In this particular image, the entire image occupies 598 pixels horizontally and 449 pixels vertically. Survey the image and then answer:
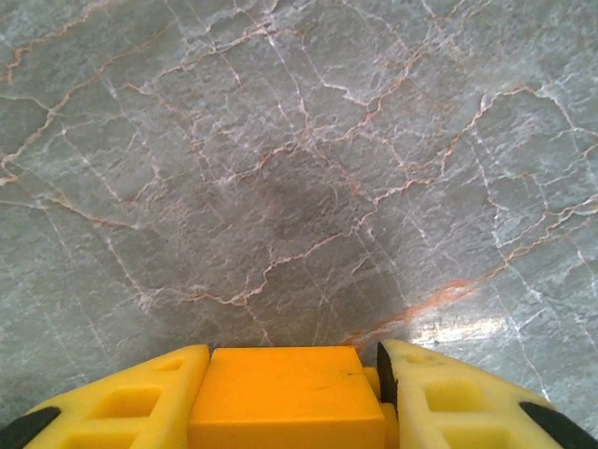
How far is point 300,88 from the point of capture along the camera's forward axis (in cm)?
9.3

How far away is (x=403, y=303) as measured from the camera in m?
0.100

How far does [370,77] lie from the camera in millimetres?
93

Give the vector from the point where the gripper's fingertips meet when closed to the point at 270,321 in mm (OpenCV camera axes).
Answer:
(-8, -8, 7)

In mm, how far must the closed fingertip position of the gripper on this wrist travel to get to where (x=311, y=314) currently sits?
13

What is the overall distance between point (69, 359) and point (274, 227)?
2.69 inches

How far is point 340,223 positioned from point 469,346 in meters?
0.051

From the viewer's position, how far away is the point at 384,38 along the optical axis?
0.302ft

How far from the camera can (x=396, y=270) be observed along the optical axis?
9.9 centimetres

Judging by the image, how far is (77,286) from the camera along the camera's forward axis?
0.099m

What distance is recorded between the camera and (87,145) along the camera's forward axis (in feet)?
0.311

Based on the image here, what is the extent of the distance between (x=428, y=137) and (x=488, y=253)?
0.035m

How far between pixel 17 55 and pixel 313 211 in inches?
3.34

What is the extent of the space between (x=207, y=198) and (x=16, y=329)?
0.213 feet

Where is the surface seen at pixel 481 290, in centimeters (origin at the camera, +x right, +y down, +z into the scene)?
(5.1, 1.8, 10.0)

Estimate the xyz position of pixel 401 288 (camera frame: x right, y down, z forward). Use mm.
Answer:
(29, 17, 100)

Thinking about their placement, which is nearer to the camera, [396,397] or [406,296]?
[396,397]

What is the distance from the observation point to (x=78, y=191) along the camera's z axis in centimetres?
9.6

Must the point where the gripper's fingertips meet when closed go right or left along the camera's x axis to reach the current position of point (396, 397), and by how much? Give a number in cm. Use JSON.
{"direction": "right", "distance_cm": 1.7}

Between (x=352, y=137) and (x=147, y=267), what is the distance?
2.55 inches

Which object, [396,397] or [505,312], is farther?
[505,312]

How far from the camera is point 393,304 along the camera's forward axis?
100 millimetres

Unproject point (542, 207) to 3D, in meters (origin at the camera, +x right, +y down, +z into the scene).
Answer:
(0.066, -0.005, 0.098)
